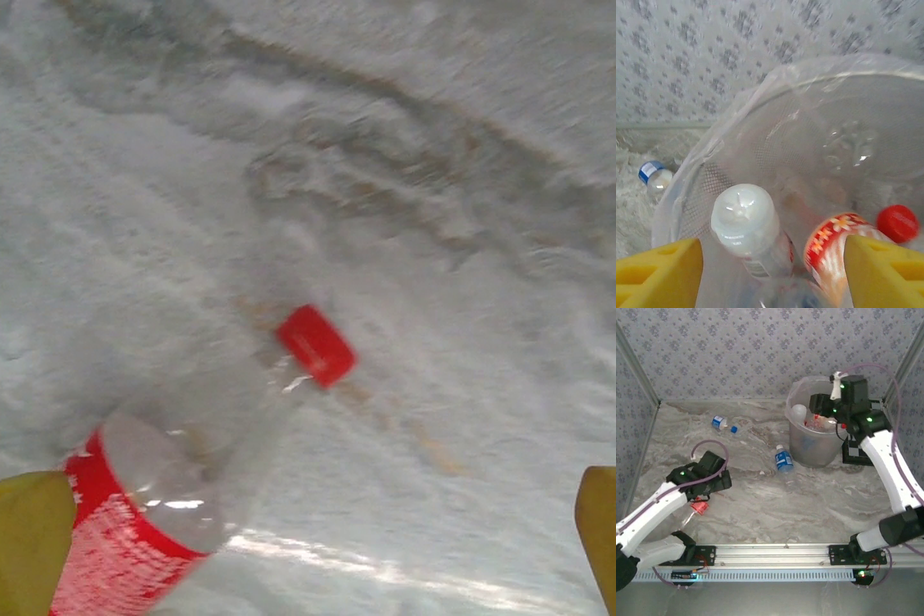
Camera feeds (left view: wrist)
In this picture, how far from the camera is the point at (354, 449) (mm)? approx. 217 millimeters
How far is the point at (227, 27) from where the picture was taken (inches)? approx. 8.8 inches
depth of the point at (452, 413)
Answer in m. approx. 0.218 meters
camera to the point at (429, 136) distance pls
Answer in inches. approx. 8.7 inches
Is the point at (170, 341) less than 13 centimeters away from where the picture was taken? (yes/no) no
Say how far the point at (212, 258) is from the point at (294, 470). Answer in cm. approx. 9.8 centimeters
